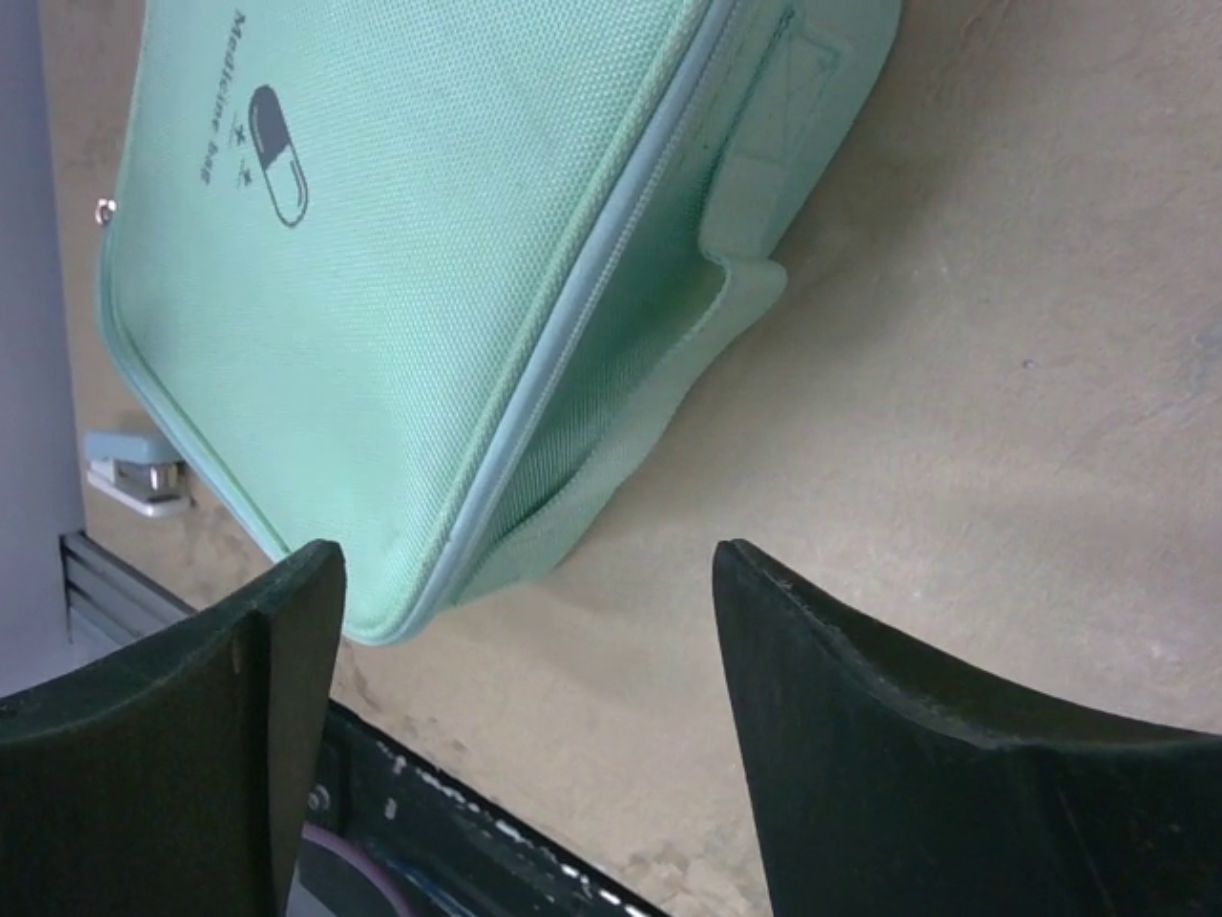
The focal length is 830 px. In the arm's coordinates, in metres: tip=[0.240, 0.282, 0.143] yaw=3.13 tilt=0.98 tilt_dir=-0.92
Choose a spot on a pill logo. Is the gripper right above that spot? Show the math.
Pill logo: at (270, 132)
Where the gripper would land: (836, 464)
Gap right in the picture ≈ -0.122 m
Gap up in the picture ≈ 0.094 m
Picture right, in the arm's axes = (cos(yaw), sin(yaw)) = (cos(3.13), sin(3.13)) = (-1.000, 0.012)
Picture up, in the arm's axes = (-sin(yaw), cos(yaw)) = (-0.012, -1.000)
Move = gap right × picture right + gap up × picture up = -0.122 × (-1.000, 0.012) + 0.094 × (-0.012, -1.000) = (0.121, -0.095) m
Target = tip + move = (0.240, 0.282) + (0.121, -0.095) = (0.361, 0.187) m
Distance to move = √(0.121² + (-0.095)²) = 0.154 m
Lined up (within 0.02 m)? 0.154 ≥ 0.02, so no
